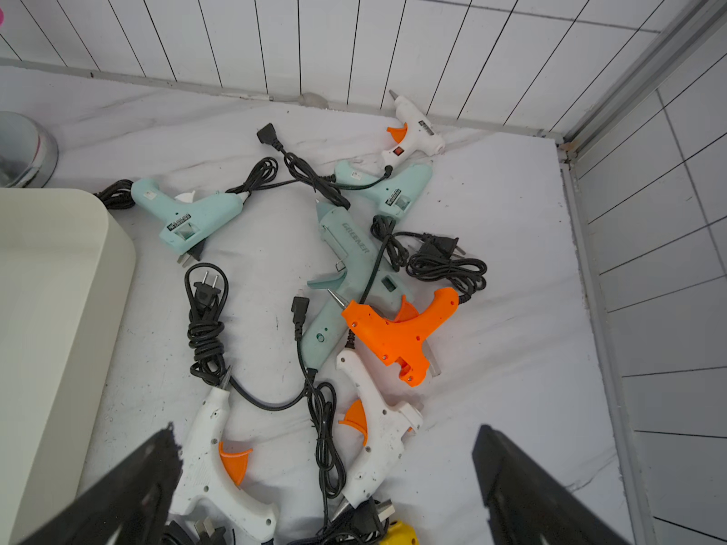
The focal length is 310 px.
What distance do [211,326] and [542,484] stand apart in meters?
0.316

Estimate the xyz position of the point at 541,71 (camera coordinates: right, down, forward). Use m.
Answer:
(0.234, -0.251, 0.437)

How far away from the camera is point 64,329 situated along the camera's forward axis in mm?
306

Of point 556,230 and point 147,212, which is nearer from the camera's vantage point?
point 147,212

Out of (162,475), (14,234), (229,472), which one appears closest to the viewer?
(162,475)

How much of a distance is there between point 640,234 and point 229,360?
0.543 metres

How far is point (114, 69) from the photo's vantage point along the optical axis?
46.0cm

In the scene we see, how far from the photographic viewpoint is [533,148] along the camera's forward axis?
0.523 m

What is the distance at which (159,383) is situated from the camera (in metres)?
0.305

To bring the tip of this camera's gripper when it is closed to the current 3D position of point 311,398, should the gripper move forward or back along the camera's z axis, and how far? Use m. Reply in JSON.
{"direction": "forward", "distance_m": 0.228}

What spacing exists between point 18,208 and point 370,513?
461 mm

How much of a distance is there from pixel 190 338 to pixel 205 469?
0.118 m

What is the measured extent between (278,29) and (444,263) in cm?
37.6

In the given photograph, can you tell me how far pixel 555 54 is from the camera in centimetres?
42.0

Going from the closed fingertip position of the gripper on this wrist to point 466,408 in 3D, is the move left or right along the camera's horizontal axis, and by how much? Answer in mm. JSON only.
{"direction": "right", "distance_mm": 120}

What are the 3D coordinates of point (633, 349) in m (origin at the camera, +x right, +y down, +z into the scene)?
(0.333, 0.090, 0.420)

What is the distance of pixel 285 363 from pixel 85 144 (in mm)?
416

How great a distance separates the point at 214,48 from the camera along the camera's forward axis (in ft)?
1.437

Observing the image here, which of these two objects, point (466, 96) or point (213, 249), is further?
point (466, 96)

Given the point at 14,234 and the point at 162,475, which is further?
the point at 14,234

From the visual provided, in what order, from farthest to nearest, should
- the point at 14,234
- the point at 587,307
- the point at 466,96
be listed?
1. the point at 466,96
2. the point at 587,307
3. the point at 14,234

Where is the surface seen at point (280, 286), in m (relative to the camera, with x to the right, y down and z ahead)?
(-0.105, 0.016, 0.366)

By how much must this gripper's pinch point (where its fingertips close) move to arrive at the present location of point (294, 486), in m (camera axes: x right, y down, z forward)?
(-0.059, 0.147, 0.200)

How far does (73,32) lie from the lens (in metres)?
0.413

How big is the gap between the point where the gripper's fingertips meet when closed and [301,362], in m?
0.235

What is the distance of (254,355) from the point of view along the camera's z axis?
1.089ft

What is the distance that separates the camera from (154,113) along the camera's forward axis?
437 mm
